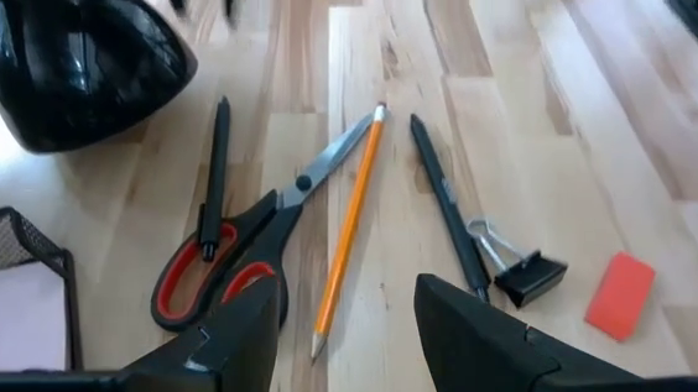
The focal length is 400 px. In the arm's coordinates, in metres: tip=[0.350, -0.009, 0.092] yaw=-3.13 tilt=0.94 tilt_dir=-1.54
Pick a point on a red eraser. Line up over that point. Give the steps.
Red eraser: pixel (620, 297)
Going straight down, the gripper lands at: (345, 386)
Offset right in the picture ≈ 0.151 m
Offset up in the picture ≈ 0.043 m
Picture right, in the arm's axes = (cos(yaw), sin(yaw)) = (cos(-3.13), sin(-3.13)) = (-1.000, -0.012)
Picture up, in the arm's axes = (-sin(yaw), cos(yaw)) = (0.012, -1.000)
Move = offset right × picture right + offset up × picture up = 0.151 × (-1.000, -0.012) + 0.043 × (0.012, -1.000) = (-0.150, -0.045) m
Goal = tip + move = (0.350, -0.009) + (-0.150, -0.045) = (0.200, -0.054) m
Length of the move = √((-0.150)² + (-0.045)²) = 0.157 m
Already lined up (within 0.02 m)? 0.157 ≥ 0.02, so no
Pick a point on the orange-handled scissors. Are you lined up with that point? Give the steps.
Orange-handled scissors: pixel (232, 252)
Going straight down, the gripper lands at: (345, 386)
Offset right in the picture ≈ -0.063 m
Offset up in the picture ≈ 0.071 m
Picture right, in the arm's axes = (cos(yaw), sin(yaw)) = (cos(-3.13), sin(-3.13)) = (-1.000, -0.012)
Picture up, in the arm's axes = (-sin(yaw), cos(yaw)) = (0.012, -1.000)
Move = offset right × picture right + offset up × picture up = -0.063 × (-1.000, -0.012) + 0.071 × (0.012, -1.000) = (0.064, -0.070) m
Goal = tip + move = (0.350, -0.009) + (0.064, -0.070) = (0.414, -0.079) m
Length of the move = √(0.064² + (-0.070)²) = 0.095 m
Lined up (within 0.02 m)? 0.095 ≥ 0.02, so no
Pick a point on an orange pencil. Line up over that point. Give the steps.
Orange pencil: pixel (348, 235)
Going straight down, the gripper lands at: (345, 386)
Offset right in the picture ≈ 0.004 m
Offset up in the picture ≈ 0.084 m
Picture right, in the arm's axes = (cos(yaw), sin(yaw)) = (cos(-3.13), sin(-3.13)) = (-1.000, -0.012)
Picture up, in the arm's axes = (-sin(yaw), cos(yaw)) = (0.012, -1.000)
Move = offset right × picture right + offset up × picture up = 0.004 × (-1.000, -0.012) + 0.084 × (0.012, -1.000) = (-0.003, -0.084) m
Goal = tip + move = (0.350, -0.009) + (-0.003, -0.084) = (0.347, -0.093) m
Length of the move = √((-0.003)² + (-0.084)²) = 0.084 m
Already lined up (within 0.02 m)? 0.084 ≥ 0.02, so no
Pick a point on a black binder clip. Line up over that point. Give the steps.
Black binder clip: pixel (521, 271)
Going straight down, the gripper lands at: (345, 386)
Offset right in the picture ≈ 0.100 m
Offset up in the picture ≈ 0.058 m
Picture right, in the arm's axes = (cos(yaw), sin(yaw)) = (cos(-3.13), sin(-3.13)) = (-1.000, -0.012)
Picture up, in the arm's axes = (-sin(yaw), cos(yaw)) = (0.012, -1.000)
Move = offset right × picture right + offset up × picture up = 0.100 × (-1.000, -0.012) + 0.058 × (0.012, -1.000) = (-0.099, -0.059) m
Goal = tip + move = (0.350, -0.009) + (-0.099, -0.059) = (0.251, -0.068) m
Length of the move = √((-0.099)² + (-0.059)²) = 0.115 m
Already lined up (within 0.02 m)? 0.115 ≥ 0.02, so no
